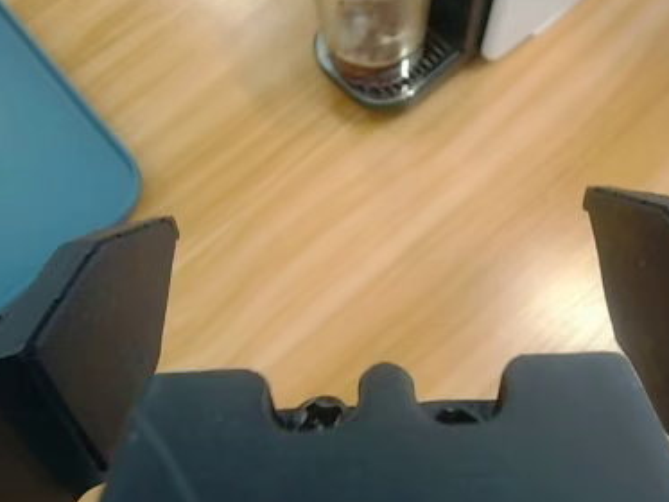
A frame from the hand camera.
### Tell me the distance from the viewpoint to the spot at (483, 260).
approximately 33.5 cm

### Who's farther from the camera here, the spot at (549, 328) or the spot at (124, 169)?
the spot at (124, 169)

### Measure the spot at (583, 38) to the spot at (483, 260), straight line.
approximately 18.7 cm

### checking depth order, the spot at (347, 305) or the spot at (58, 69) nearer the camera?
the spot at (347, 305)

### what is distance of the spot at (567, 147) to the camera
approximately 35.1 cm

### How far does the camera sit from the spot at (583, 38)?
approximately 37.4 cm

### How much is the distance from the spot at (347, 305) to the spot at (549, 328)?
approximately 12.7 cm

